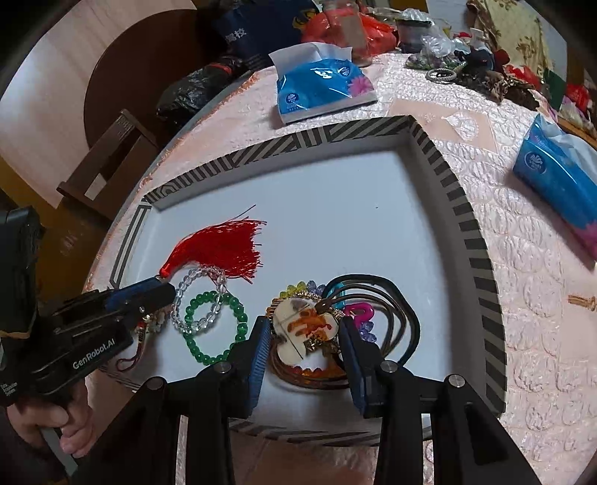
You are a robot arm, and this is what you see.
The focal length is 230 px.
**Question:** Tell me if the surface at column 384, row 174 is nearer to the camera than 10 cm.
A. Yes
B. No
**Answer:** B.

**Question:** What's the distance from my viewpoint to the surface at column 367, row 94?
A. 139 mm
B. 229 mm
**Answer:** B.

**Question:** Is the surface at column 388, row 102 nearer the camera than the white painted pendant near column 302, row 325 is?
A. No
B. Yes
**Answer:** A.

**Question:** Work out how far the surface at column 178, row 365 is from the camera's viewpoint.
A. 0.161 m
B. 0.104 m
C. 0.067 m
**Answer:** A.

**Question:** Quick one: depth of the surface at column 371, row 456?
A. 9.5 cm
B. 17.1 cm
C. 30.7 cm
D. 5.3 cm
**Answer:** A.

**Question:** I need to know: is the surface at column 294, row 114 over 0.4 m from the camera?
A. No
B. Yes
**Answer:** A.

